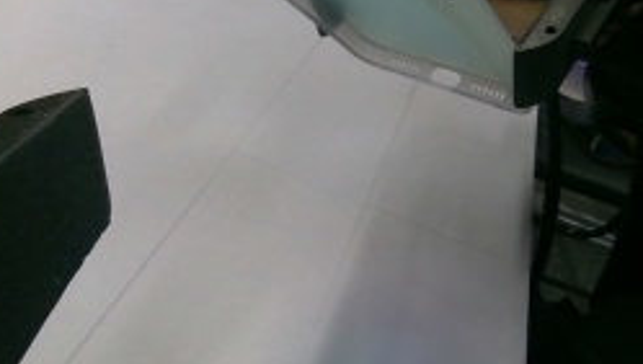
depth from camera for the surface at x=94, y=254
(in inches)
11.3 inches, roughly.

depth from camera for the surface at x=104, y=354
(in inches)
9.9 inches, roughly.

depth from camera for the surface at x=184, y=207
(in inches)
12.7 inches, roughly.

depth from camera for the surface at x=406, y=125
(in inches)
16.7 inches, roughly.

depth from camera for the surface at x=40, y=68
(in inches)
15.2 inches, roughly.

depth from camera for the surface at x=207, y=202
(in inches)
12.9 inches, roughly.

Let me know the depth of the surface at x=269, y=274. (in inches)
11.8 inches, roughly.

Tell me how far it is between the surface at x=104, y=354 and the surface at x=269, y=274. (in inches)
The distance is about 3.4 inches.

